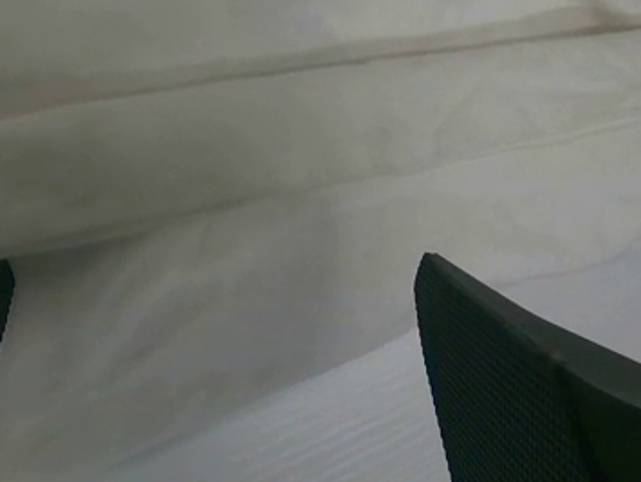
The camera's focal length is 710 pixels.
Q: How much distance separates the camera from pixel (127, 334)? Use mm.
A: I'd say 171 mm.
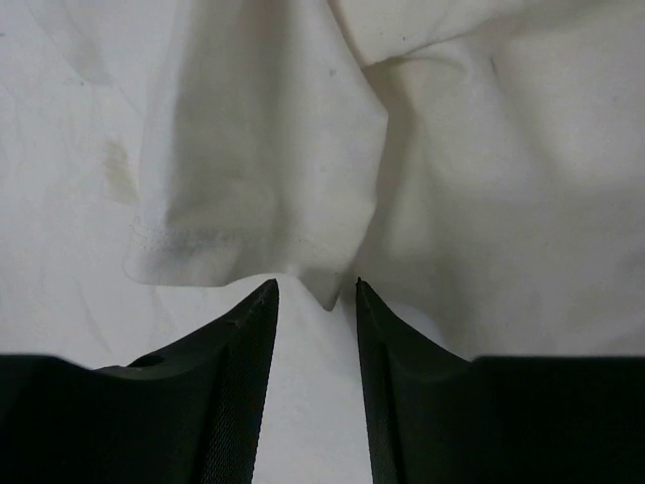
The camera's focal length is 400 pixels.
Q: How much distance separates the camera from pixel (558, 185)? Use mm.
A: I'd say 118 mm.
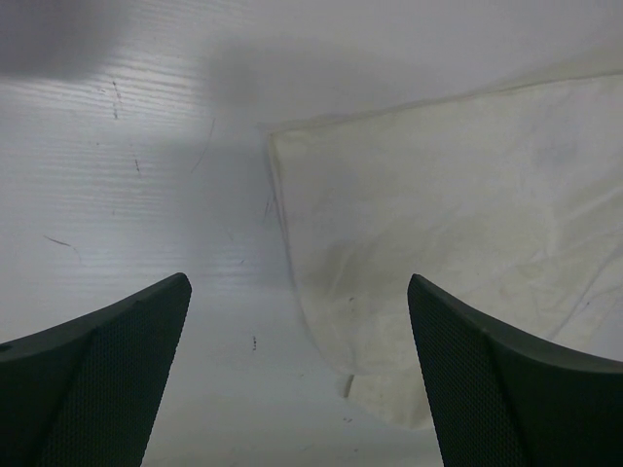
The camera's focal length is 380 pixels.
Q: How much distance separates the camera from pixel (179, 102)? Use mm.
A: I'd say 221 mm.
